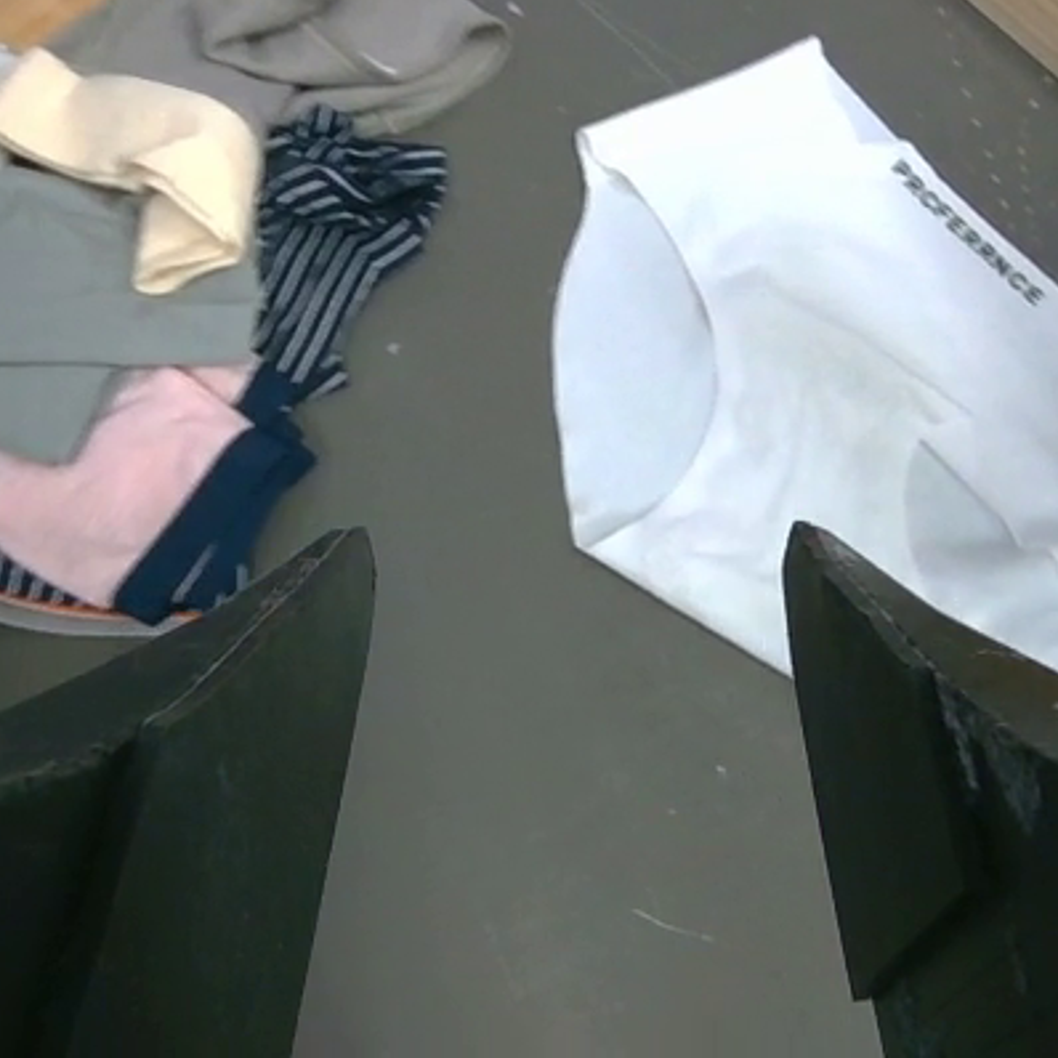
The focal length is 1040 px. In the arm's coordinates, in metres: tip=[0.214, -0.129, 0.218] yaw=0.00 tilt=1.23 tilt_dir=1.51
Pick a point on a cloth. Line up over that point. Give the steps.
Cloth: at (798, 338)
Spot straight below the gripper: (491, 698)
Offset right in the picture ≈ 0.113 m
Offset up in the picture ≈ 0.135 m
Picture right, in the arm's axes = (cos(yaw), sin(yaw)) = (cos(0.00), sin(0.00)) = (1.000, 0.000)
Picture up, in the arm's axes = (-sin(yaw), cos(yaw)) = (0.000, 1.000)
Move = offset right × picture right + offset up × picture up = 0.113 × (1.000, 0.000) + 0.135 × (0.000, 1.000) = (0.113, 0.135) m
Target = tip + move = (0.214, -0.129) + (0.113, 0.135) = (0.327, 0.006) m
Length of the move = √(0.113² + 0.135²) = 0.176 m
Lined up already (within 0.02 m)? 0.176 ≥ 0.02, so no
